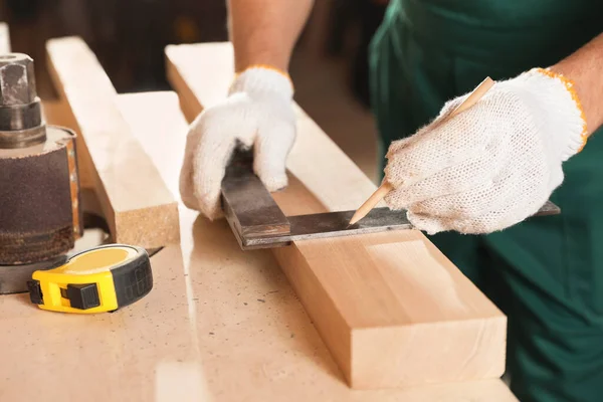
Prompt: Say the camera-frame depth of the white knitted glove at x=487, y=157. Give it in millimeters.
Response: 768 mm

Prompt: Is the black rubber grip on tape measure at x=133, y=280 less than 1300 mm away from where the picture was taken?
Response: yes

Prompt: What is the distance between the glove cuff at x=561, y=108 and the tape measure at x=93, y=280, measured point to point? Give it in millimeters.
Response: 326 mm

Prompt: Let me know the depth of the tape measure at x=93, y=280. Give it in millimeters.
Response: 744 mm

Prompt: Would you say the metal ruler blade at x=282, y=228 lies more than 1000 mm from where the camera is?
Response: no

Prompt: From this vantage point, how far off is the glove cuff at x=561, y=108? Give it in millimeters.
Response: 805 mm

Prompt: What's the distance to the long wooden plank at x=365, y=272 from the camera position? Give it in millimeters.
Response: 746 mm

